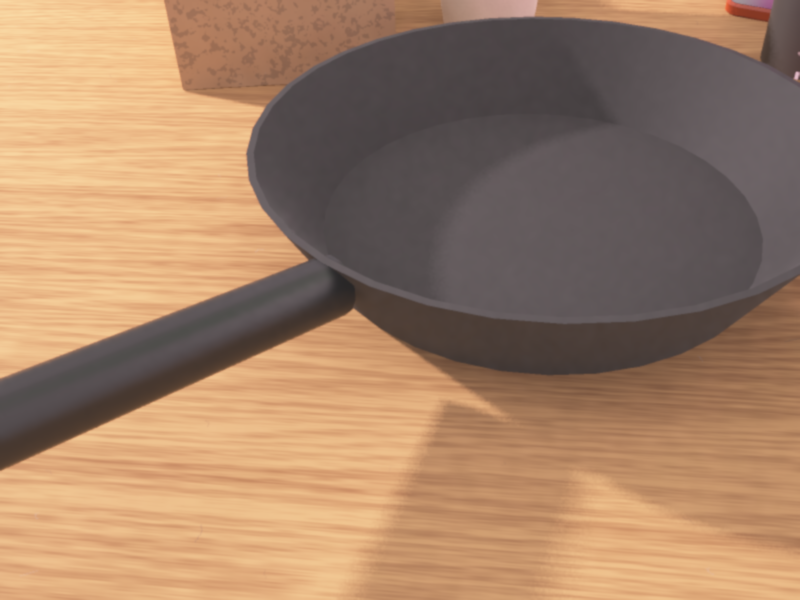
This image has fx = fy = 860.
1. How far from the camera would you say the pan @ (484,213) is in centimetres? Just the number.
37.5
2. How far from the camera would you say pixel (171,382) is in centimetres? Just the number.
24.1
3. How far from the camera would you say pixel (754,422) is in centimetres? Just the number.
28.2
4. How far from the camera would you say pixel (625,324) is in centimetres? Just the number.
25.7
5. How far from the camera would you say pixel (204,322) is in centimetres? Just the number.
24.9
